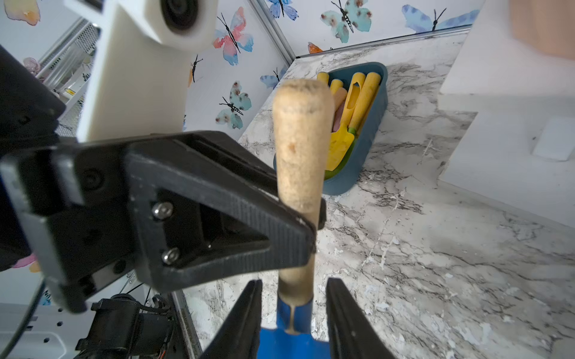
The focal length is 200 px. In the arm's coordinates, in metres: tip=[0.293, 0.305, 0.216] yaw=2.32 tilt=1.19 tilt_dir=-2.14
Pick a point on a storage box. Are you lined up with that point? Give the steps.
Storage box: at (370, 140)
Where the gripper would land, going straight down: (386, 324)
Offset right in the image ≈ 0.046 m (measured in the arm's xy plane; from this camera angle, the point appears left of the landing spot)
Offset up in the image ≈ 0.243 m
Image right, in the arm's axes = (cos(yaw), sin(yaw)) = (cos(2.32), sin(2.32)) = (-0.681, 0.732)
Image up, in the arm's axes = (-sin(yaw), cos(yaw)) = (-0.732, -0.681)
Move = offset right × image right + offset up × image up = 0.046 × (-0.681, 0.732) + 0.243 × (-0.732, -0.681) = (-0.209, -0.132) m
Target = tip + move = (0.293, 0.305) + (-0.209, -0.132) = (0.084, 0.173) m
Distance to move = √((-0.209)² + (-0.132)²) = 0.247 m
Lined up (within 0.02 m)? 0.247 ≥ 0.02, so no
